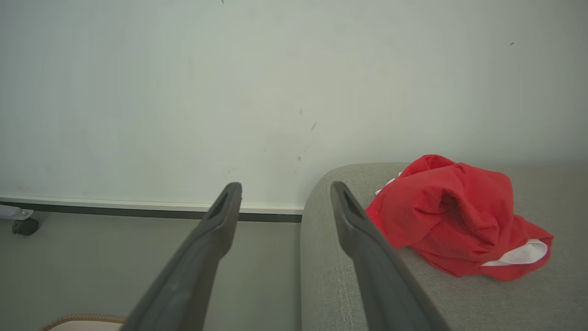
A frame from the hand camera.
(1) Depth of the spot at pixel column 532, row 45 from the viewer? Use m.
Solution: 0.389 m
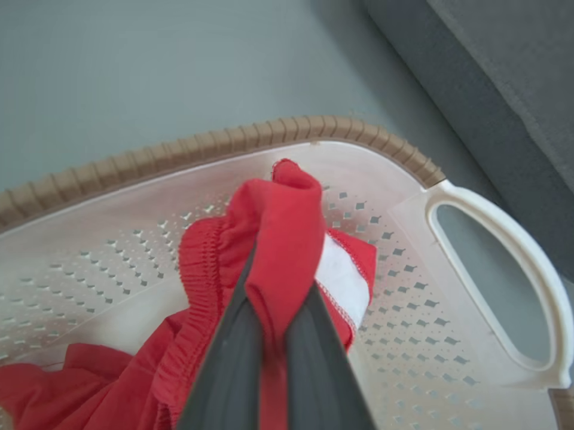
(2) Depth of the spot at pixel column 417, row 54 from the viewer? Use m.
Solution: 0.341 m
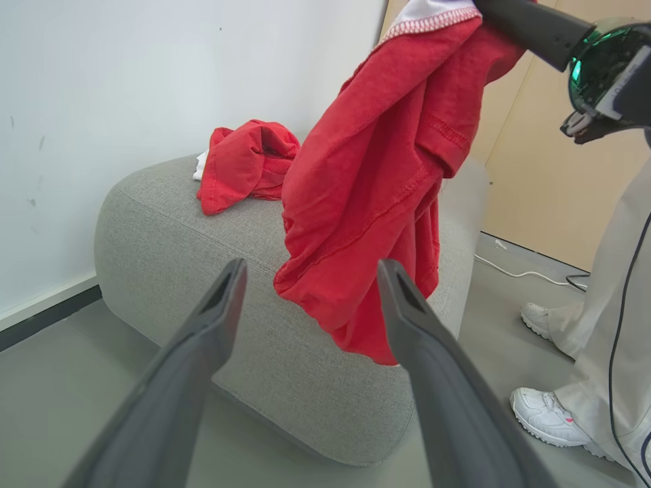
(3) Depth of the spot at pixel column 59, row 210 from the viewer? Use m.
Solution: 0.542 m
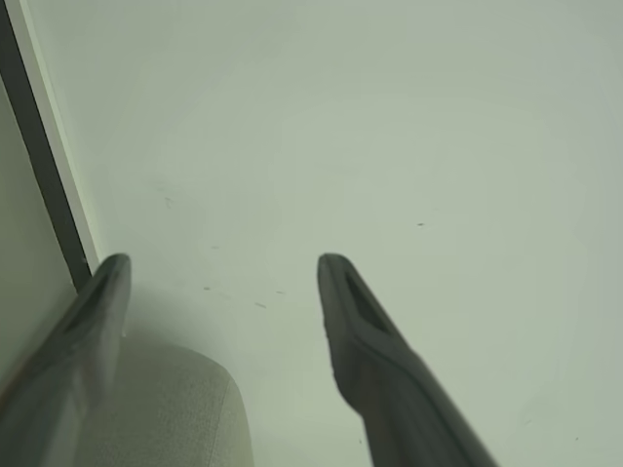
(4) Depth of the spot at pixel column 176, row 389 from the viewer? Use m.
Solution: 0.701 m
